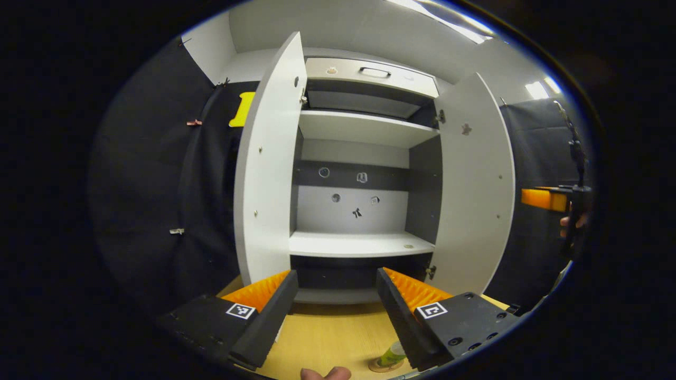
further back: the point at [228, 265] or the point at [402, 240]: the point at [228, 265]
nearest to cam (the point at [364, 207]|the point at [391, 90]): the point at [391, 90]
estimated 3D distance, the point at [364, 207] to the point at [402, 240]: 9.6 inches
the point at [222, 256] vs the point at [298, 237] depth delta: 8.4 inches
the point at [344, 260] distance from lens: 28.0 inches
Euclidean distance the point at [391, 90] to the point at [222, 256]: 50.4 inches
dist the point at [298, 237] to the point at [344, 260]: 10.9 inches
